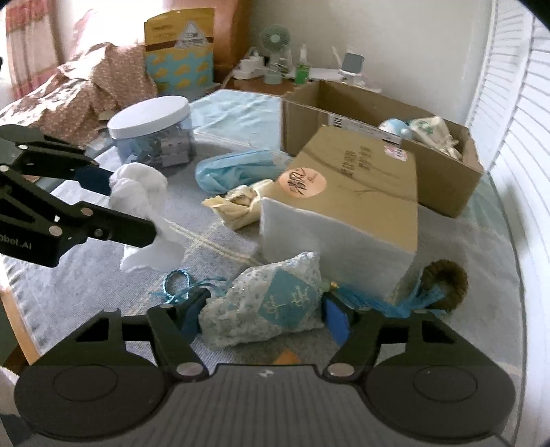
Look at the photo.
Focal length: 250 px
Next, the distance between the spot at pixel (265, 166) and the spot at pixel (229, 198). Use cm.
About 5.0 centimetres apart.
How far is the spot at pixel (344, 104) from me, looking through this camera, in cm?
The depth is 33.2 centimetres.
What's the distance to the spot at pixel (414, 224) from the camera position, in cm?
Roughly 13.7 centimetres from the viewpoint.
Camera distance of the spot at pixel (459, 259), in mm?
I'd say 183 millimetres.
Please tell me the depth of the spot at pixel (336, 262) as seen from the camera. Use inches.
It's about 6.1 inches away.
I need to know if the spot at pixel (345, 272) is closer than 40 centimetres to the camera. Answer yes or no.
yes
